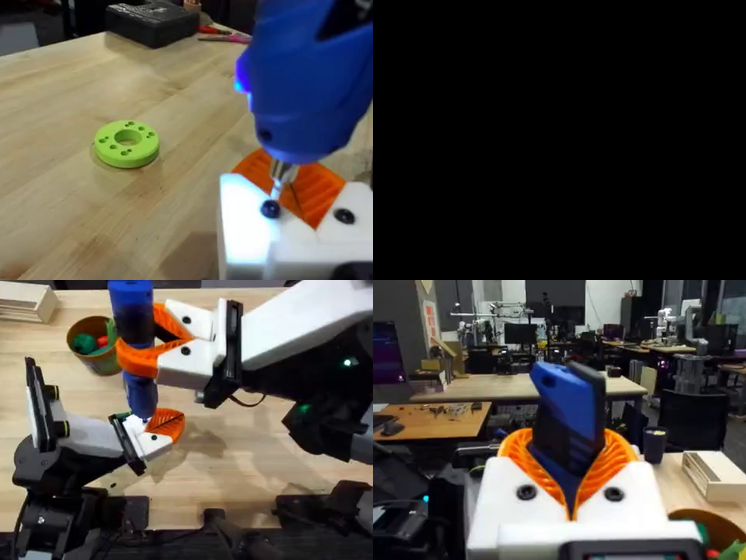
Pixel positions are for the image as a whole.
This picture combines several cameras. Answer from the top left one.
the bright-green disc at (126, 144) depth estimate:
17 inches
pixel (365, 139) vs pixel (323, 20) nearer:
Pixel (323, 20)
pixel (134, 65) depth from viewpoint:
25 inches
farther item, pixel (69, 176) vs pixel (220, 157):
Pixel (220, 157)
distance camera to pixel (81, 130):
17 inches
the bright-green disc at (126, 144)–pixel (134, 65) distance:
11 inches
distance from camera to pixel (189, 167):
16 inches
